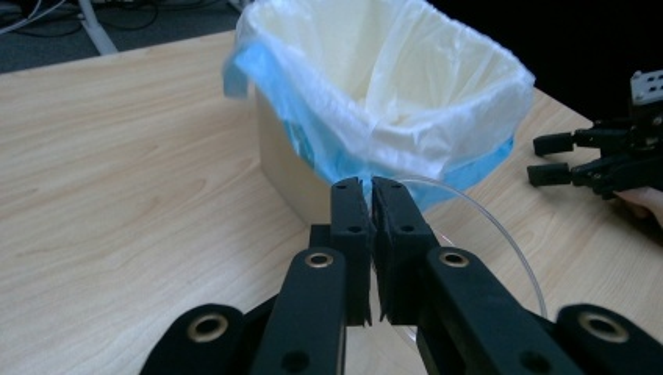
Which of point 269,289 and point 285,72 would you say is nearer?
point 285,72

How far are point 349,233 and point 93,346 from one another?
227 mm

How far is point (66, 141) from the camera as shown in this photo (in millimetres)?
315

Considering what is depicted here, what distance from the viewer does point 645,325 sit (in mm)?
293

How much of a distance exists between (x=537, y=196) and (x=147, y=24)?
1.90m

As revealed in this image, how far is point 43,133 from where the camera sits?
31.6 cm

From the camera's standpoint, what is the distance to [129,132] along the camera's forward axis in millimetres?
336

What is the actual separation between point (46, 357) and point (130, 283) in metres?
0.06

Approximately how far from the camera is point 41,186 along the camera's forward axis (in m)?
0.28

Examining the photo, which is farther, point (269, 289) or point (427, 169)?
point (269, 289)

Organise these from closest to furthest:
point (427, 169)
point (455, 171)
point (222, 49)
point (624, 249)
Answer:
point (427, 169), point (455, 171), point (624, 249), point (222, 49)

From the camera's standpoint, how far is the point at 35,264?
0.792 ft

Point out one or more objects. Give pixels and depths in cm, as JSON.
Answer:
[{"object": "crinkled white bag", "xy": [391, 71], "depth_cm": 32.1}]

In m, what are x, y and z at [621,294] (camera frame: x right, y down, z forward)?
(0.267, 0.098, 0.310)

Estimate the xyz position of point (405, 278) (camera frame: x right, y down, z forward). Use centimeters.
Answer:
(1.8, 2.2, 8.1)

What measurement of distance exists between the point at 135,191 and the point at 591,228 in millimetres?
453

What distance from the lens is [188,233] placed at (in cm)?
27.7

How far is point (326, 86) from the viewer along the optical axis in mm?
180
